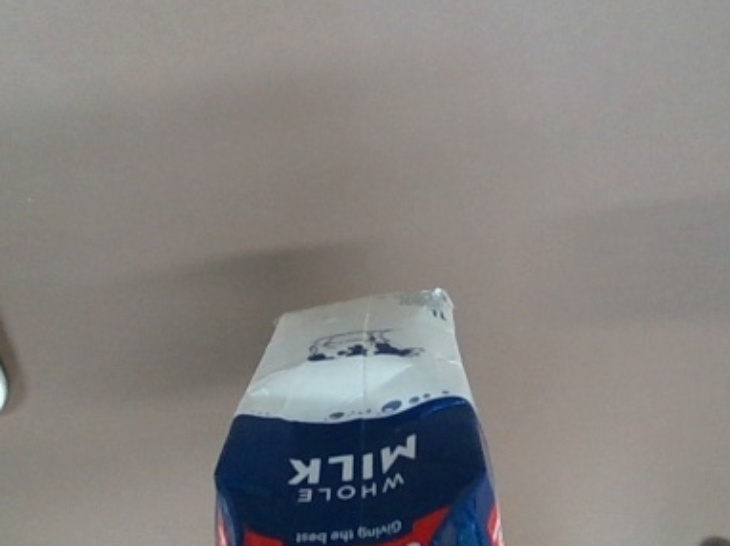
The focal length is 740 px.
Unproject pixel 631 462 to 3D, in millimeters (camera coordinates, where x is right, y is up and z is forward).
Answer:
(204, -145, 550)

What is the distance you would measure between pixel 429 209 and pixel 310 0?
0.478ft

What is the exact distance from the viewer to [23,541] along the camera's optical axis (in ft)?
2.014

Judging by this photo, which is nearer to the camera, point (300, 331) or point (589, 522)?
point (300, 331)

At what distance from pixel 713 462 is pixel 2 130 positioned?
1.819 ft

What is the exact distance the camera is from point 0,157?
49.3 cm

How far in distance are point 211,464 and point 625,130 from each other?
0.386m

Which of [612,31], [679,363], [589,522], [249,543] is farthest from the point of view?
[589,522]

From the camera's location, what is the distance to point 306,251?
50.3cm

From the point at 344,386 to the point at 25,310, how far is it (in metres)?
0.416

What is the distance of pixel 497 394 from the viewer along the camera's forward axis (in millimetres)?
535

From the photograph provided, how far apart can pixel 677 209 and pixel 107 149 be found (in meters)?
0.371

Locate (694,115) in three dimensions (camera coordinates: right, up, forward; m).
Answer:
(0.204, 0.097, 0.455)

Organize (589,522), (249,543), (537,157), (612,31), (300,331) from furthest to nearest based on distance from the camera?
(589,522) > (537,157) > (612,31) > (300,331) > (249,543)

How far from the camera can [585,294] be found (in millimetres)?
502

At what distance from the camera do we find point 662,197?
0.474 m

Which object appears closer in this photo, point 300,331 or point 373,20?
point 300,331

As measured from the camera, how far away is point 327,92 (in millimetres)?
465

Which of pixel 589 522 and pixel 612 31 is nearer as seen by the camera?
pixel 612 31

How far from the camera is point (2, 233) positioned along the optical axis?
51.2 centimetres

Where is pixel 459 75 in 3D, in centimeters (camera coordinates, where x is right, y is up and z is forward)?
(5.8, 12.0, 45.6)

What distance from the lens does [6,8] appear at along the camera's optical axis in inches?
18.07

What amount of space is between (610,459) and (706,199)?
207 mm
